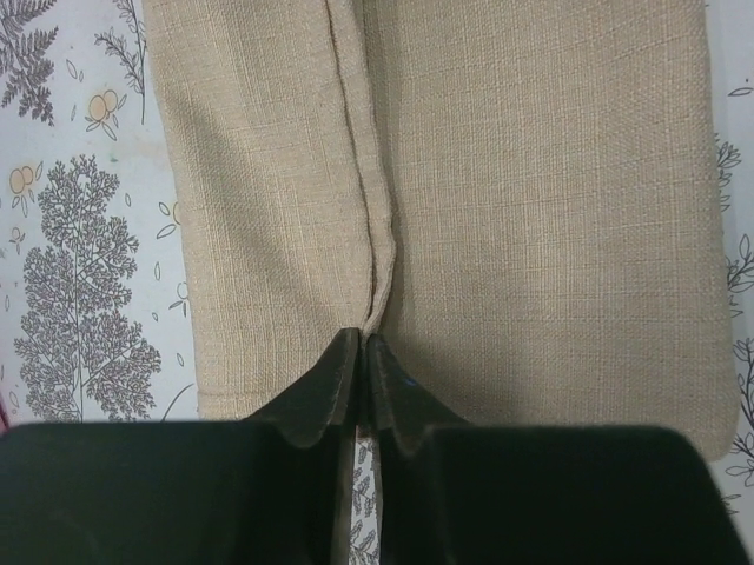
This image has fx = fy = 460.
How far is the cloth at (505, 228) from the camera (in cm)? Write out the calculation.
Actual size ≈ 16.5 cm
Edge pixels: (183, 228), (720, 228)
Size in pixels = 720 - 183 = 537 px
Depth = focal length · actual size / size in pixels = 460 · 16.5 / 537 = 14.1 cm
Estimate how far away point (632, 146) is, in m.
0.125
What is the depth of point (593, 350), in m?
0.133
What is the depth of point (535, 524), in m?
0.029
